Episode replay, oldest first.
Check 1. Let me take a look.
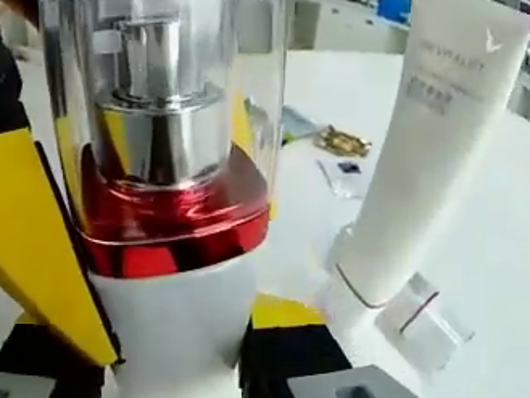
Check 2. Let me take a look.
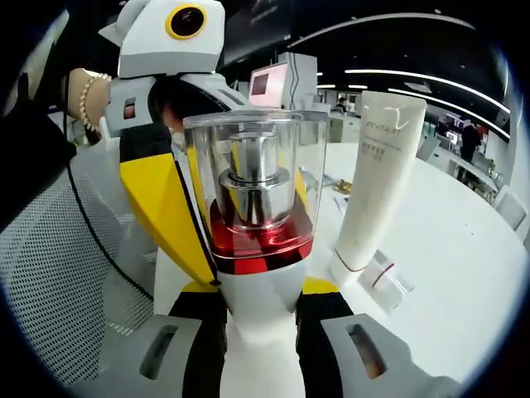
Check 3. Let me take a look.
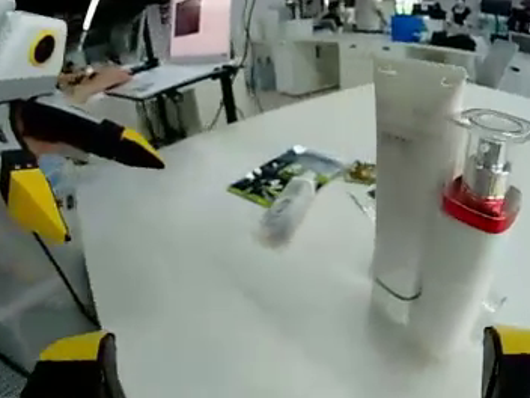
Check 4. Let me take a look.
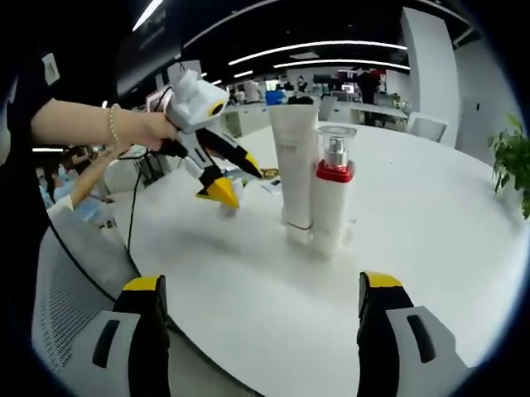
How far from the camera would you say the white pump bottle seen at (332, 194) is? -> roughly 0.169 m
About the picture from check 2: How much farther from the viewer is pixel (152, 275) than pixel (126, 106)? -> roughly 0.122 m
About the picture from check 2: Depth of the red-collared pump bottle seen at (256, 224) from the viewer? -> roughly 0.058 m
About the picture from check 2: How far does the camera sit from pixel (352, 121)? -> roughly 2.453 m
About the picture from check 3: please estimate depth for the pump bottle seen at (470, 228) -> roughly 0.128 m
